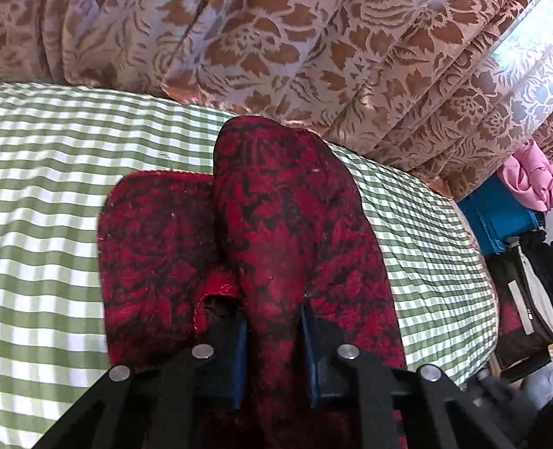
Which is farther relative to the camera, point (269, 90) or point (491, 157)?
point (491, 157)

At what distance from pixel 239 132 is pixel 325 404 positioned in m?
0.141

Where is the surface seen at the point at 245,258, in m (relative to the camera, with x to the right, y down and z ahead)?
(-0.013, 0.015, 0.116)

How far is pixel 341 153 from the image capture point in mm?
568

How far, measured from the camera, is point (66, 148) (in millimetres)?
247

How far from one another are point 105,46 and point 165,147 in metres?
0.217

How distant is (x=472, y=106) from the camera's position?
0.520 meters

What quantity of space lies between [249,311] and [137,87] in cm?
45.9

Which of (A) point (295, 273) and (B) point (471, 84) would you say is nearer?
(A) point (295, 273)

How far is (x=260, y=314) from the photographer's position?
10.3 cm

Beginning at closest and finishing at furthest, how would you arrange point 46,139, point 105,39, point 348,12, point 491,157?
point 46,139 < point 105,39 < point 348,12 < point 491,157

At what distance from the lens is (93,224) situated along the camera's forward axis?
22.4 cm

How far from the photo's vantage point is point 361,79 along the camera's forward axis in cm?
44.4

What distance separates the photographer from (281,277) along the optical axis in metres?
0.113

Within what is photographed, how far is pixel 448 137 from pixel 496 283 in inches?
21.50

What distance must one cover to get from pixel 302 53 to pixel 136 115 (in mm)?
288

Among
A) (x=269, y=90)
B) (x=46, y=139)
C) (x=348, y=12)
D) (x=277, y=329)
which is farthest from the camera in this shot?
(x=269, y=90)

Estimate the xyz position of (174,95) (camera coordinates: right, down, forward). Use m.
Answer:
(-0.170, -0.220, 0.401)

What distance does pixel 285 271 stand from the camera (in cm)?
11.6

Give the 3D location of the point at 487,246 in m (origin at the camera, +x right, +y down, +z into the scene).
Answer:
(0.785, 0.076, 0.788)

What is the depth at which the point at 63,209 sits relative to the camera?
0.698ft

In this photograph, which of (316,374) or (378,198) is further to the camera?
(378,198)

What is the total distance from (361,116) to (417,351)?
465 millimetres
